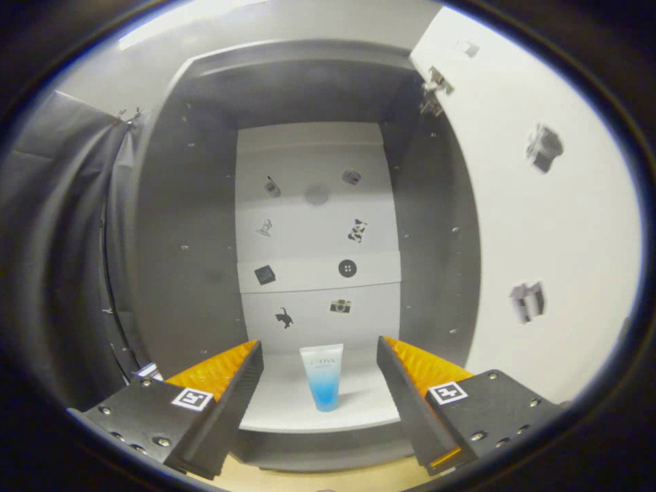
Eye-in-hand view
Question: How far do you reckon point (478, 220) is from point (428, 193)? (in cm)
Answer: Straight line: 13.2 centimetres.

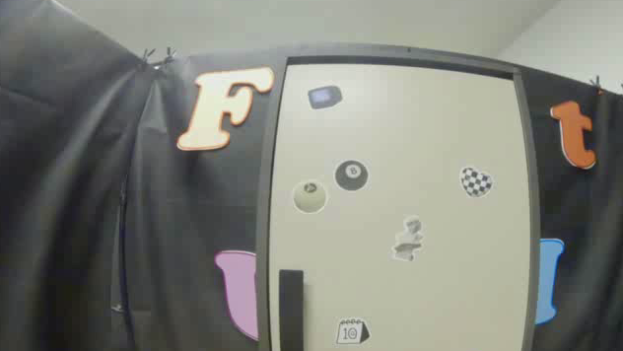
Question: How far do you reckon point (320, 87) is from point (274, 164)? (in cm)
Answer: Straight line: 14.2 centimetres.

